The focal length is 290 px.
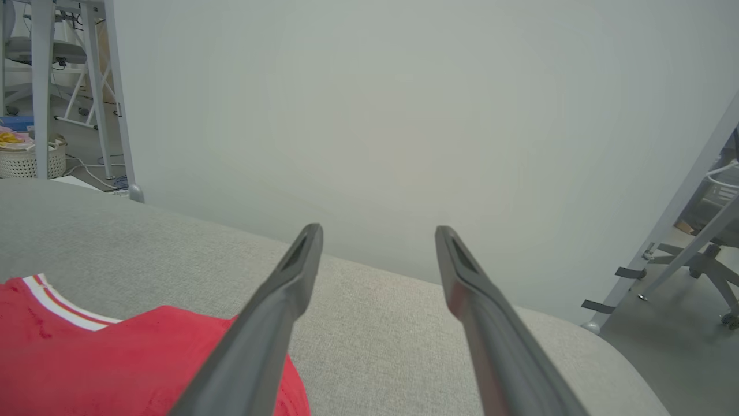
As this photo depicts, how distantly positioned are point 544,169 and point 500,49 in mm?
223

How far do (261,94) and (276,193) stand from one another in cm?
21.7

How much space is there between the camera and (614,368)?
0.343 metres

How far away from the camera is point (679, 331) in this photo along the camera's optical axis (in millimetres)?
1136

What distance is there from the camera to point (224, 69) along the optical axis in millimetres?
583

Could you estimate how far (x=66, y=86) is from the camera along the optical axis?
2.249 metres

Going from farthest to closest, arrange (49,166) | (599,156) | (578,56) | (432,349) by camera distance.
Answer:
(49,166), (599,156), (578,56), (432,349)

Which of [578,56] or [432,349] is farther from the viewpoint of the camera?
[578,56]

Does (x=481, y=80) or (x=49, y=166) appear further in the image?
(x=49, y=166)

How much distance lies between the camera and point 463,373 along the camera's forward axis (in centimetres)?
28.3

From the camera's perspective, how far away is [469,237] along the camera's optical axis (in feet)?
1.951

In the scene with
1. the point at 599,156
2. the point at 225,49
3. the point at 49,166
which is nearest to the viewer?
the point at 599,156

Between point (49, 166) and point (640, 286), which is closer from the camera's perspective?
point (49, 166)

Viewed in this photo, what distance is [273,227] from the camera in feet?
2.309

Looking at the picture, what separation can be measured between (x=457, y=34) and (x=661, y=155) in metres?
0.402

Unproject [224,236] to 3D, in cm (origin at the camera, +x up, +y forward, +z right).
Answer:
(-4.5, 42.7, -21.7)

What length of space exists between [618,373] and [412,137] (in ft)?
1.513

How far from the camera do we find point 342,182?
61.7 cm

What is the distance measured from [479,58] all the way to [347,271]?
41.3 cm

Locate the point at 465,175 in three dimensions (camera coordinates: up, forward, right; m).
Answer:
(0.060, 0.552, 0.189)

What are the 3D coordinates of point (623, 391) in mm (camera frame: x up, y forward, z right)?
(-213, 310, 296)

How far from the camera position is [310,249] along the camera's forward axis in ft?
0.317

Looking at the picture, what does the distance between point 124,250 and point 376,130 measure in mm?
435
